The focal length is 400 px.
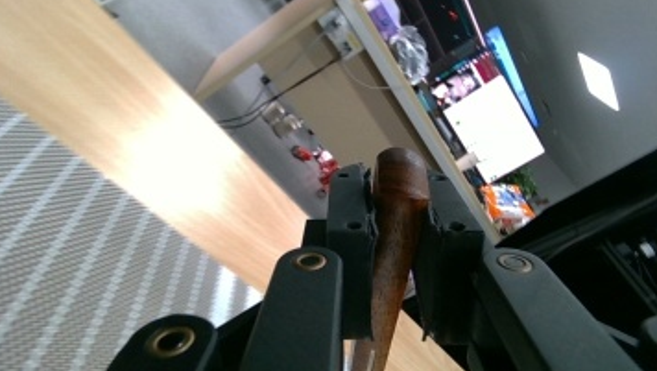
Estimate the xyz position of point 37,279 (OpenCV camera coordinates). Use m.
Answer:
(-0.100, 0.032, 0.144)

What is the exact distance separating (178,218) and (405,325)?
0.973ft

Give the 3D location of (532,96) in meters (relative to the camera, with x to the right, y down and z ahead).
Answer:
(2.459, -1.068, 4.653)

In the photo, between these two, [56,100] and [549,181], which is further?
[549,181]

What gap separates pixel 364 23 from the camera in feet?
4.440

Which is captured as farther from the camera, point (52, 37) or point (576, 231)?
point (576, 231)

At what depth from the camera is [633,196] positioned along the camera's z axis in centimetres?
130.8

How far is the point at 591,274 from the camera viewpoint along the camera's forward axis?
1.364 m

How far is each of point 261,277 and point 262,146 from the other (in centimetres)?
178.4

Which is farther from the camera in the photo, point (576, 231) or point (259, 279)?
point (576, 231)

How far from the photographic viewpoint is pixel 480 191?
81.24 inches

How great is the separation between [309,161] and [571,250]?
148.8 cm

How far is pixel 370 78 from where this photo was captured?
1.485 meters

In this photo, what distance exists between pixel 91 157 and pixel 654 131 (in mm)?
4459

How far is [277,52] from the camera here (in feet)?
4.778

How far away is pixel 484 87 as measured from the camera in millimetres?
1932

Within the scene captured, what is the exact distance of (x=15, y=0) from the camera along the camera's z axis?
0.200 metres

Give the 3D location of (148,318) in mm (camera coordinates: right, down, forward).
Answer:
(-75, 56, 172)

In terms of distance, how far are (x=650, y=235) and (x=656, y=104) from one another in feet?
8.784

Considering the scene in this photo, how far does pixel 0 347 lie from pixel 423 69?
1713 millimetres

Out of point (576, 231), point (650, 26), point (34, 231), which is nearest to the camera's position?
point (34, 231)

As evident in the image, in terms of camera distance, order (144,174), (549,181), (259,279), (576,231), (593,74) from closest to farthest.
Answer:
(144,174), (259,279), (576,231), (593,74), (549,181)

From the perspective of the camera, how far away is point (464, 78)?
1.930 metres
